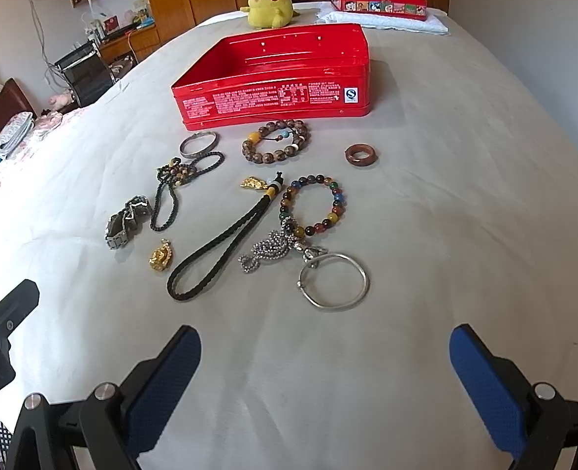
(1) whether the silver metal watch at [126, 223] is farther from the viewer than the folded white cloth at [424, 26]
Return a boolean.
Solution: False
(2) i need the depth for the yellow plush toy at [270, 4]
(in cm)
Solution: 63
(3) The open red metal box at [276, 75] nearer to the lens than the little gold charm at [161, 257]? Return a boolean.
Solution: False
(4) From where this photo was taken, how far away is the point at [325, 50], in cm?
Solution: 47
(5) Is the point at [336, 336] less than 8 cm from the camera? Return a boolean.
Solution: False
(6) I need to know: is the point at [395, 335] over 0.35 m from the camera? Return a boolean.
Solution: False
